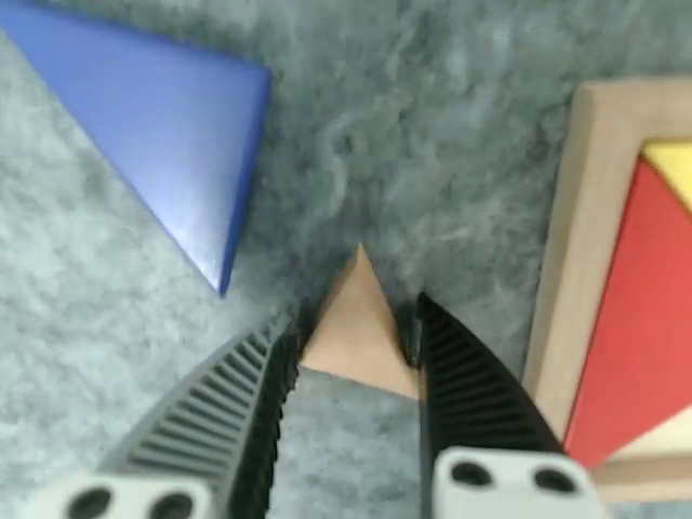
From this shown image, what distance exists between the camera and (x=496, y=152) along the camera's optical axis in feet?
0.311

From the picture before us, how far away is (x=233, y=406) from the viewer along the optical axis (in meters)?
0.091

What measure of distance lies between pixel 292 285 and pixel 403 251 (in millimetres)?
26

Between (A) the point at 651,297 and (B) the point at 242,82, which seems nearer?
(B) the point at 242,82

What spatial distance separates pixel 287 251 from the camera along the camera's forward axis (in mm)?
105

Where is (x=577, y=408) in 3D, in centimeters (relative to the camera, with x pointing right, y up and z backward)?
(5.6, -3.5, -11.9)

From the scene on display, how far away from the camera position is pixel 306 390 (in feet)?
0.410

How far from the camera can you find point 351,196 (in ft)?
0.324

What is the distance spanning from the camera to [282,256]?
10.6 cm

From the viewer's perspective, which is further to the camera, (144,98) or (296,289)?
(296,289)

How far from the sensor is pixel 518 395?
0.299 ft

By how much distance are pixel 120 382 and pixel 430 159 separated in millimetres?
93

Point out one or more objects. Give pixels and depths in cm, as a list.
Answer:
- tray (568, 217): 9.6 cm
- blue triangle (162, 119): 8.3 cm
- tan triangle (356, 308): 10.3 cm

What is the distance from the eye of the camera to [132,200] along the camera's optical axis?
3.88 inches

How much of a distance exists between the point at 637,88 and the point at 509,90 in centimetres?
2.1

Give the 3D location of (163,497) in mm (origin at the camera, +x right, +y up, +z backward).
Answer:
(-26, -33, -69)

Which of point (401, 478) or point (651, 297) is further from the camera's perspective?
point (401, 478)
